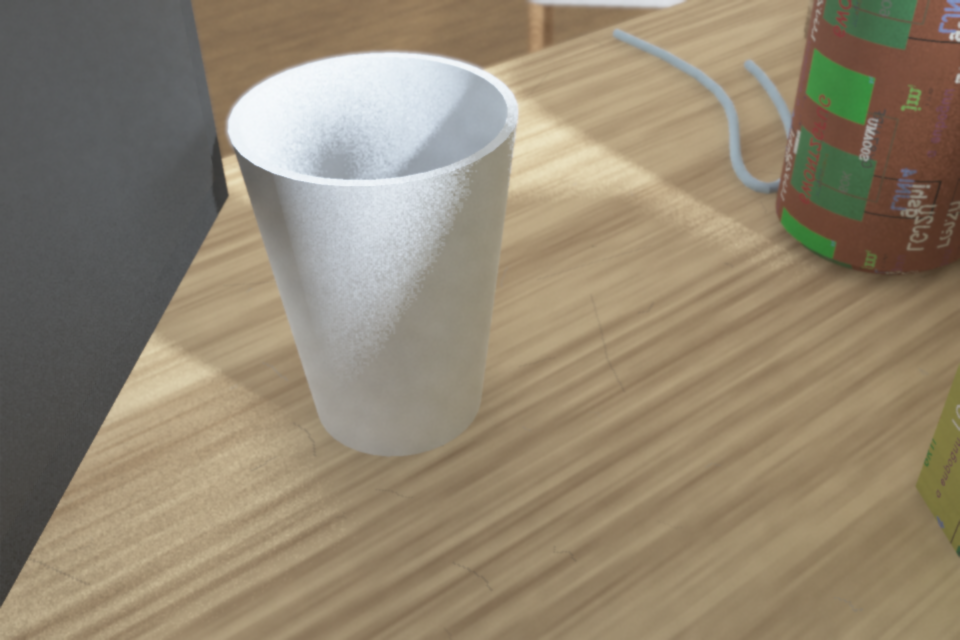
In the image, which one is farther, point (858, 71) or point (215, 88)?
point (215, 88)

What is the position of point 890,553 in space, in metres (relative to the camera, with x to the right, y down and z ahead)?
(0.121, 0.069, 0.303)

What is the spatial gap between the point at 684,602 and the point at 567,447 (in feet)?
0.224

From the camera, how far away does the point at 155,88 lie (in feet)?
0.817

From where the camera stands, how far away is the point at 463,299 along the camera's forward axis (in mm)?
301

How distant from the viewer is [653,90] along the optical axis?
549mm

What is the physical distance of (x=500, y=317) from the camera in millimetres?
395

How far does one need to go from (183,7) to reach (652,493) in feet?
0.648

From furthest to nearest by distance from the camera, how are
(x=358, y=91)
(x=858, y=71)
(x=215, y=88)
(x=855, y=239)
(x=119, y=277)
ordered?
(x=215, y=88) > (x=855, y=239) > (x=858, y=71) > (x=358, y=91) > (x=119, y=277)

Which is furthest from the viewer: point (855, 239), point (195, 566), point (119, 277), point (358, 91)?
point (855, 239)

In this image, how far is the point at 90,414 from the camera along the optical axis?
224 mm

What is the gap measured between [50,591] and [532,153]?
0.296 meters

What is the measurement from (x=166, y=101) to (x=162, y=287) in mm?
47

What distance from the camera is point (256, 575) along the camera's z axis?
0.300 m

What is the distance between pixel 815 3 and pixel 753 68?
177 mm

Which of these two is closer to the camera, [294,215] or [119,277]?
[119,277]

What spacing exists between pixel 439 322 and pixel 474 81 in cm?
7.5

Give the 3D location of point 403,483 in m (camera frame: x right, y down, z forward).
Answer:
(-0.025, 0.052, 0.328)

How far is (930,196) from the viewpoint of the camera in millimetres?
383

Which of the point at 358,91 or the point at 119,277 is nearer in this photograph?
the point at 119,277

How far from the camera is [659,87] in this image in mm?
551

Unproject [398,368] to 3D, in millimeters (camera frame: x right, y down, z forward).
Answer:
(-25, 15, 308)

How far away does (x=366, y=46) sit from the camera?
2782 mm
